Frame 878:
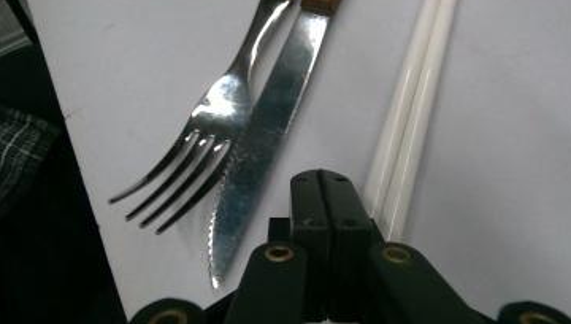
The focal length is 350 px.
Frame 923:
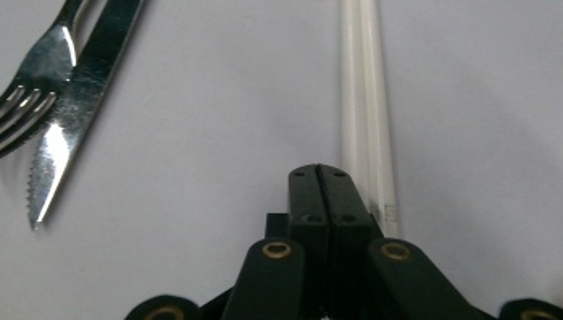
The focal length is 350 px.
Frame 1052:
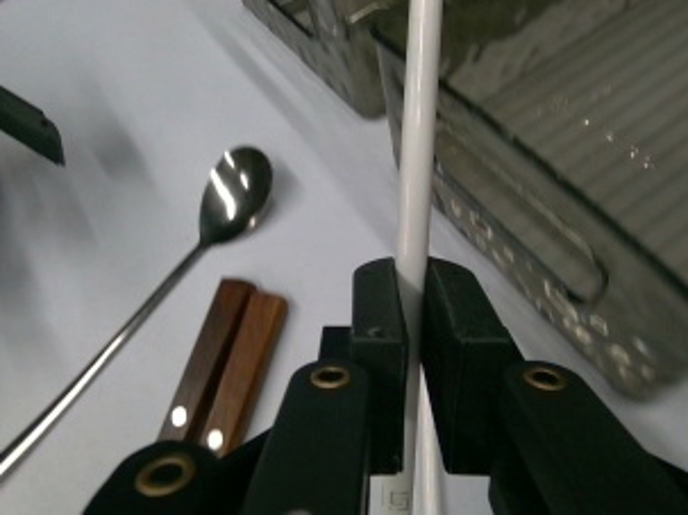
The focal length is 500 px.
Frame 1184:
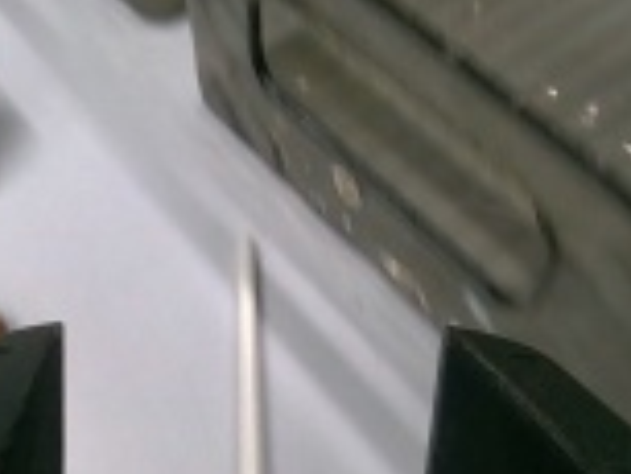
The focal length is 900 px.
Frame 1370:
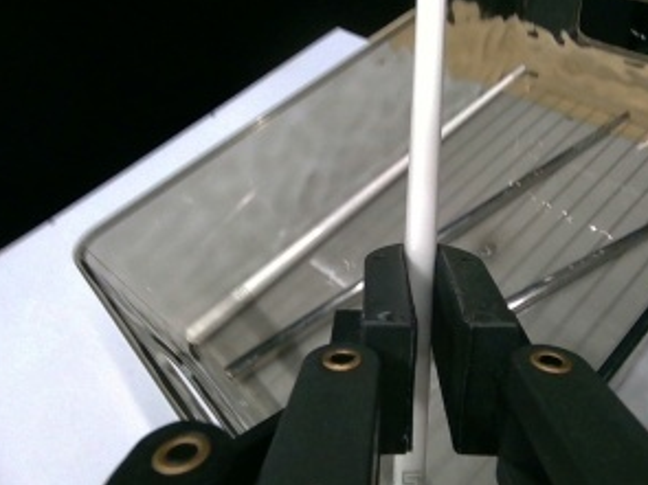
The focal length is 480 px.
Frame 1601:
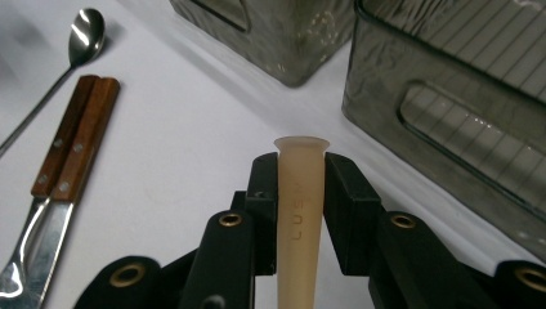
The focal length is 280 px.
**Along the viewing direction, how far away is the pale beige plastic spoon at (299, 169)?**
8.9 centimetres

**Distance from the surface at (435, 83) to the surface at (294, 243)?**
7.8 centimetres

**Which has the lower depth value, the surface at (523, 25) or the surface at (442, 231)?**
the surface at (442, 231)

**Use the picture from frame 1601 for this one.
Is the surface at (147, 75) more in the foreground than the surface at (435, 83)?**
no

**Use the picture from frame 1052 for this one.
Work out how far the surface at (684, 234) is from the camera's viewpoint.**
19.3 centimetres

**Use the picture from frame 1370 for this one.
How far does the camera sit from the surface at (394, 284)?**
8.4 centimetres

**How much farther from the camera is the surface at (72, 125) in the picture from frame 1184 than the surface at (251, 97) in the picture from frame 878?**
11.8 centimetres

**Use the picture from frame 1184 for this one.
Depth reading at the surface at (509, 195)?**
15.7 centimetres

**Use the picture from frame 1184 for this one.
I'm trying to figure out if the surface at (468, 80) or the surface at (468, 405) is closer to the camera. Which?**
the surface at (468, 405)

